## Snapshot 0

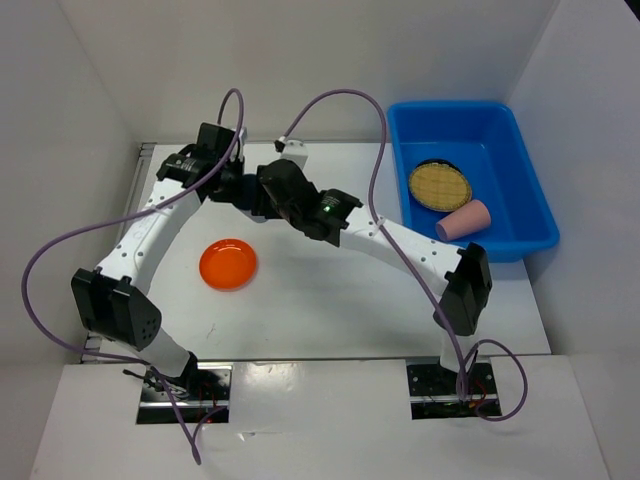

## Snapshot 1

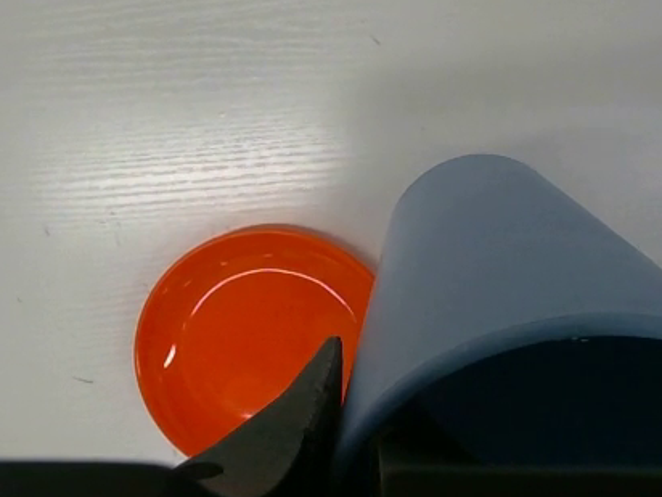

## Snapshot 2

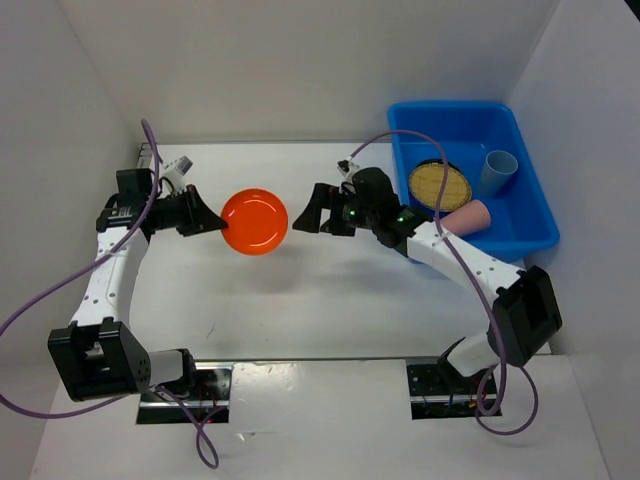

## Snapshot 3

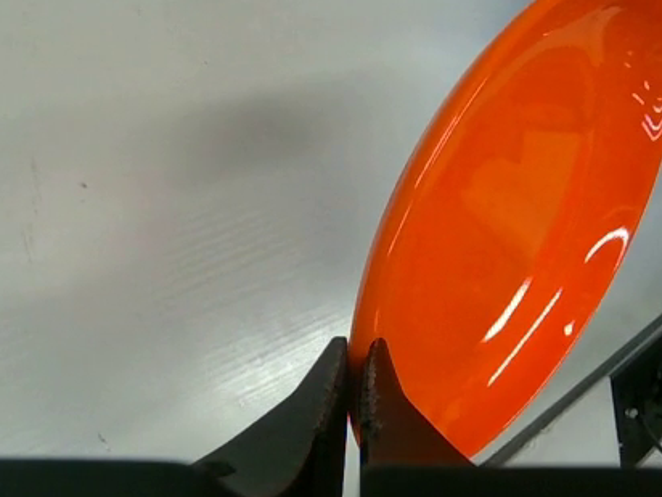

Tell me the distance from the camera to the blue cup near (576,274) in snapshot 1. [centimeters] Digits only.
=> 10.7
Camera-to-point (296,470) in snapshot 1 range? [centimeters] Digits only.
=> 7.5
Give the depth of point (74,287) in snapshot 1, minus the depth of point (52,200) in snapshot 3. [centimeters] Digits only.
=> 6.7
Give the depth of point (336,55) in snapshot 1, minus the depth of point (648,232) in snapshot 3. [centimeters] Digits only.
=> -28.9
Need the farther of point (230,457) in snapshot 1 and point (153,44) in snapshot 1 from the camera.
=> point (153,44) in snapshot 1
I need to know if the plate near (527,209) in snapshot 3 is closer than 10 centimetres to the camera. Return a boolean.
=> false
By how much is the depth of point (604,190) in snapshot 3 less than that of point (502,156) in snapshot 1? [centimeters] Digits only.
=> 13.0
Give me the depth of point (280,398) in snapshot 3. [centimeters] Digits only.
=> 37.9
